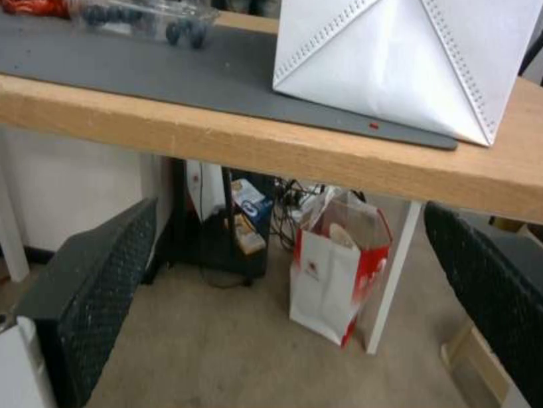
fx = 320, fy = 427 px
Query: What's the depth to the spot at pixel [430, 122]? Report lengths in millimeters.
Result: 290 mm, roughly.
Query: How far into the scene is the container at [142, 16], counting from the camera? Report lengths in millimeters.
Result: Roughly 420 mm.
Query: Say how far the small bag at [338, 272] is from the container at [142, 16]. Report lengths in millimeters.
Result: They're about 833 mm apart.
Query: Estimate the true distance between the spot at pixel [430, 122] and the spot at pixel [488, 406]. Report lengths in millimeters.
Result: Looks like 1119 mm.
